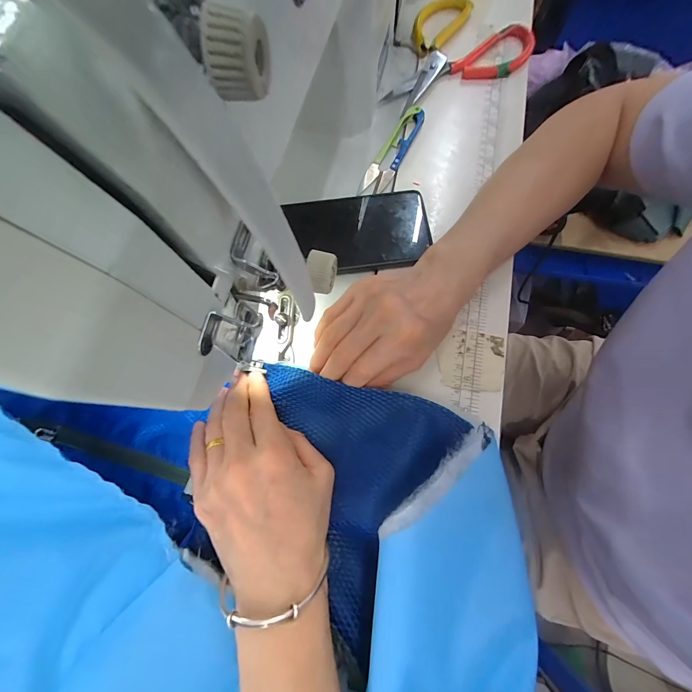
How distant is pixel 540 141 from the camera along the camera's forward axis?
0.261m

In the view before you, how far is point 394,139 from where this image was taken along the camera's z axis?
0.323m

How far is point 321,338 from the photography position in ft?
0.755

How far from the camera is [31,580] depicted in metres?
0.172

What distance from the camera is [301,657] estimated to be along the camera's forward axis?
150mm

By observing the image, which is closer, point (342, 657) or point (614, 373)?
point (342, 657)

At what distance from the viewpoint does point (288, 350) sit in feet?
0.872

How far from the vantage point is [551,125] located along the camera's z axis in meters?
0.265

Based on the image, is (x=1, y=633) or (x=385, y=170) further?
(x=385, y=170)

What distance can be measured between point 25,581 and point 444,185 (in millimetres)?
432

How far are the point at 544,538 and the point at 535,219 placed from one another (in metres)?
0.362

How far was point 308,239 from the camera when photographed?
0.923ft

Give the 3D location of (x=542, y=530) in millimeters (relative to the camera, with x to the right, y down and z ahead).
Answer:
(238, 224, 362)

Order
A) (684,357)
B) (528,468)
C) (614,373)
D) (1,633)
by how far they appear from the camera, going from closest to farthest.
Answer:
1. (1,633)
2. (684,357)
3. (614,373)
4. (528,468)

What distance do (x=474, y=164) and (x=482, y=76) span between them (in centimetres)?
12.5

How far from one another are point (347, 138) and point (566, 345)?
396 mm

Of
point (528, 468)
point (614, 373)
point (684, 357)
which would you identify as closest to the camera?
point (684, 357)

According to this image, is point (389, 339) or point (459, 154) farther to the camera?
point (459, 154)

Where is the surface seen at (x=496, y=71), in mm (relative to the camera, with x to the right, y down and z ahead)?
(167, -306, 334)

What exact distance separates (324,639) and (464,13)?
2.004 feet

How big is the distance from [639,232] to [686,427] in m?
0.483

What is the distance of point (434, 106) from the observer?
0.328 m

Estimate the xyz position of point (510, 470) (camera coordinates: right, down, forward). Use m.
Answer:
(0.223, 0.170, 0.407)
